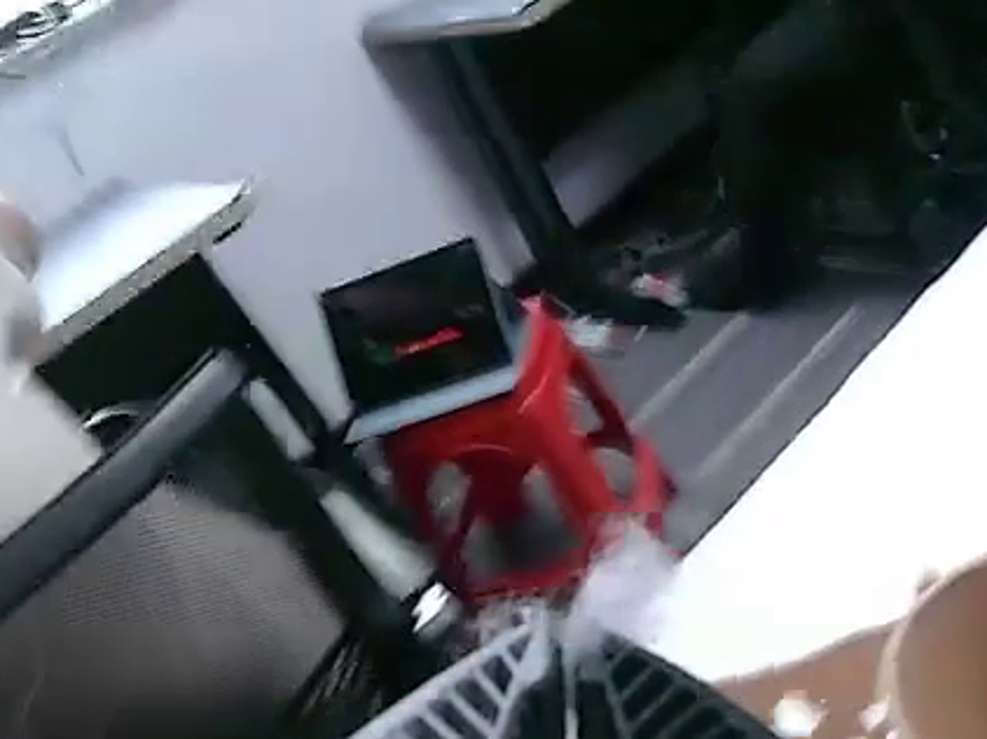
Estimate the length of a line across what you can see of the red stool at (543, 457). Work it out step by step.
Actual size ≈ 34.6 cm
Edges: (429, 541), (616, 404)
Size in the image = √((616 - 429)² + (541 - 404)²) = 232 px
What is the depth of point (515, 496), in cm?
168.1
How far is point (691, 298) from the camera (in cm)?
206.1
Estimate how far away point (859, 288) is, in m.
1.88
